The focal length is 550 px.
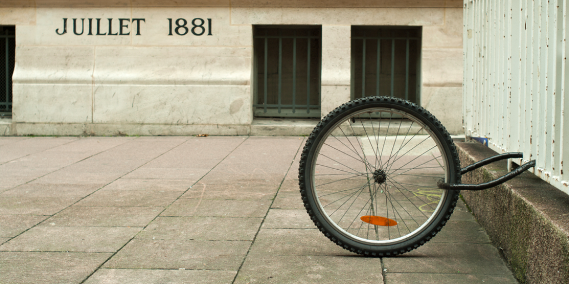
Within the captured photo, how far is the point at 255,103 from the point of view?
35.1 ft

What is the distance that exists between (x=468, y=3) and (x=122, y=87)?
672cm

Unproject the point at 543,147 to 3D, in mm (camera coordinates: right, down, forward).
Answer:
(1436, 29, 3047)

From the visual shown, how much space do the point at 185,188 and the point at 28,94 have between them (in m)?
6.09

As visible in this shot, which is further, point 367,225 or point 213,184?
point 213,184

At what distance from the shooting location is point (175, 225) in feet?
13.3

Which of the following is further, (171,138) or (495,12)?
(171,138)

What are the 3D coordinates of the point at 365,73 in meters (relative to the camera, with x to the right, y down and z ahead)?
(1.60, -1.36, 10.85)

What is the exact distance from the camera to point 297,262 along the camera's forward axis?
129 inches

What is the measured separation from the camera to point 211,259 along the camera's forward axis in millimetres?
3320

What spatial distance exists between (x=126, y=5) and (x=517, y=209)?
335 inches

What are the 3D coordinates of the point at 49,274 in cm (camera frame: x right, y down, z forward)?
(-131, 74, 306)

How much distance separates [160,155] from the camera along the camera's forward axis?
7.66 m

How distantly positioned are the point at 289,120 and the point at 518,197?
7.71 metres

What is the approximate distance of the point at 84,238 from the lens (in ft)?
12.3

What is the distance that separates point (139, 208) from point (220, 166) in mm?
2189

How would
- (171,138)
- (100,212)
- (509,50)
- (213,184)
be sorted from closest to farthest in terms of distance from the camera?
(509,50), (100,212), (213,184), (171,138)

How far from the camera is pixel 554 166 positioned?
113 inches

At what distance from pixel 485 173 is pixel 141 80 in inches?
290

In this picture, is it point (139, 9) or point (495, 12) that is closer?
point (495, 12)

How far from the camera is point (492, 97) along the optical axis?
4.27 metres

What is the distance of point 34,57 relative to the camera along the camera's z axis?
33.0ft

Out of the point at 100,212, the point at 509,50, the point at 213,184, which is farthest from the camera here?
the point at 213,184
